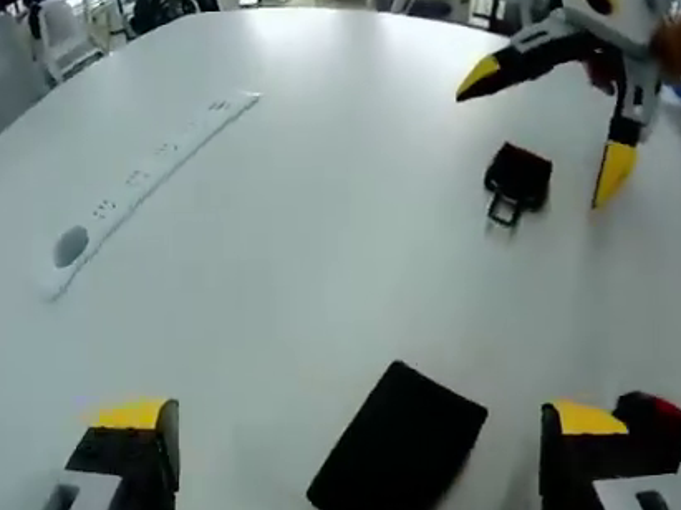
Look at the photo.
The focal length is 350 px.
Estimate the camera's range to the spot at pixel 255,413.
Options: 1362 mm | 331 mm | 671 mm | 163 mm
163 mm
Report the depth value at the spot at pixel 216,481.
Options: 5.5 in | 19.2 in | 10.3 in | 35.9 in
5.5 in
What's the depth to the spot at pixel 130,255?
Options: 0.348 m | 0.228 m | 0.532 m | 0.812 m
0.228 m
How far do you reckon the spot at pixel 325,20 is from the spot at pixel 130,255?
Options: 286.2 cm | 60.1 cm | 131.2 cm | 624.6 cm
60.1 cm
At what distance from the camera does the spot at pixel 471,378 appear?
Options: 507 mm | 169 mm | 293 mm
169 mm
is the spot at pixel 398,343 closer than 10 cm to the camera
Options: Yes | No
No
